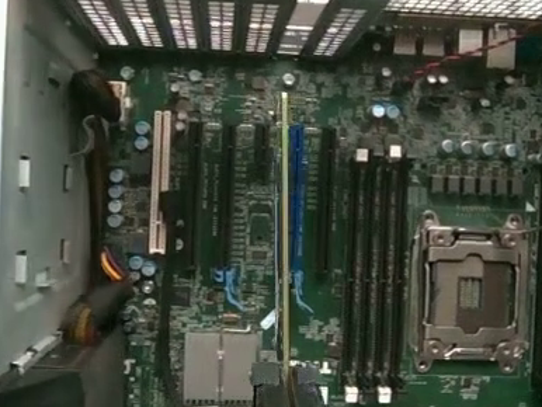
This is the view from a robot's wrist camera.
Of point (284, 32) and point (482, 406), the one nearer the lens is point (284, 32).
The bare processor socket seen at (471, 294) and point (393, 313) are 5.2 cm apart.
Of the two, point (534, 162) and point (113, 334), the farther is point (534, 162).
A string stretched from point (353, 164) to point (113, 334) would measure 17.5 cm.
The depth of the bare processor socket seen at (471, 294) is 35.6 cm.
